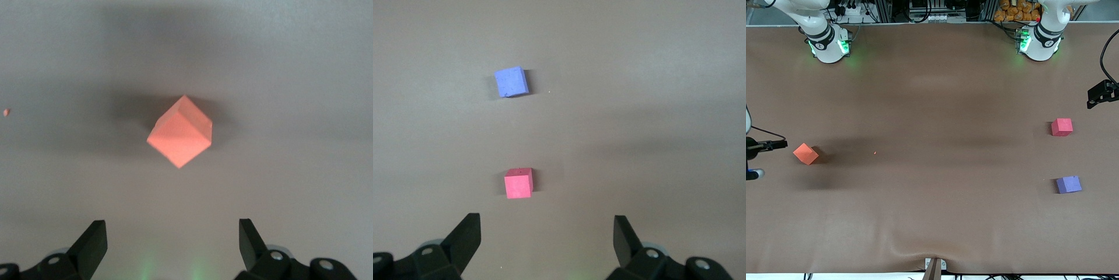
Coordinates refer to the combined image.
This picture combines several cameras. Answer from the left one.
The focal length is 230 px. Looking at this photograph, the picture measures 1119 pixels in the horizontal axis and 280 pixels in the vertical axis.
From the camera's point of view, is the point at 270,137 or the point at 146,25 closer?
the point at 146,25

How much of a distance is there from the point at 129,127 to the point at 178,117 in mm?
121

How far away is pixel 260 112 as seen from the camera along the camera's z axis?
32.0 cm

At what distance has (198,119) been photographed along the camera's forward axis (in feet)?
0.983

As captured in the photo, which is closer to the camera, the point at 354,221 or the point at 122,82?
the point at 122,82

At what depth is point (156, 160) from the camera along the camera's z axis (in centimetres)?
38.4

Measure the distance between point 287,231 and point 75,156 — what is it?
422 millimetres

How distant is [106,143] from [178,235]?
25.3cm

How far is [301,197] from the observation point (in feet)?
1.283

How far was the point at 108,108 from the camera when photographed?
0.344 m

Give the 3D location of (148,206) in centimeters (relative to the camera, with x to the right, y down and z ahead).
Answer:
(-7.8, 12.9, 44.5)

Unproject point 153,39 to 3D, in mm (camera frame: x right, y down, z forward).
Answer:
(-43, -129, 286)

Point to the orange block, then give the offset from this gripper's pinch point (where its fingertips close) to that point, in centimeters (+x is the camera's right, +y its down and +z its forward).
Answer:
[180,131], offset (0.1, -7.1, 11.5)

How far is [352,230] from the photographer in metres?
0.417

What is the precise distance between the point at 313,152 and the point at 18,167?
526mm

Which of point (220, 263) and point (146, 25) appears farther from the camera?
point (220, 263)

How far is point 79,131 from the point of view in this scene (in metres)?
0.371

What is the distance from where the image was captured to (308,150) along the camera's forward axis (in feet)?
1.122
